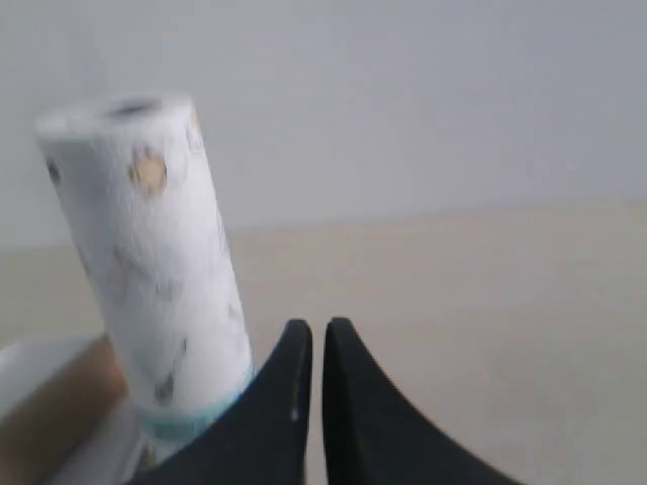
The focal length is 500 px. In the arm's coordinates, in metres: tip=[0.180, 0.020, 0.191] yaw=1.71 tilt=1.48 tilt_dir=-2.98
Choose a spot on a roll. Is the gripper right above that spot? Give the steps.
Roll: pixel (126, 162)
Where the gripper would land: below the image
Error right in the image ≈ -0.092 m
Error up in the image ≈ 0.137 m
Image right, in the arm's axes = (cos(yaw), sin(yaw)) = (cos(1.71), sin(1.71)) = (-0.139, 0.990)
Image up, in the arm's axes = (-sin(yaw), cos(yaw)) = (-0.990, -0.139)
Move = error right · image right + error up · image up = -0.092 · (-0.139, 0.990) + 0.137 · (-0.990, -0.139) = (-0.123, -0.110) m
New position = tip + move = (0.180, 0.020) + (-0.123, -0.110) = (0.057, -0.090) m
Length of the move = √((-0.123)² + (-0.110)²) = 0.165 m
Lined up (within 0.02 m)? 0.165 ≥ 0.02, so no
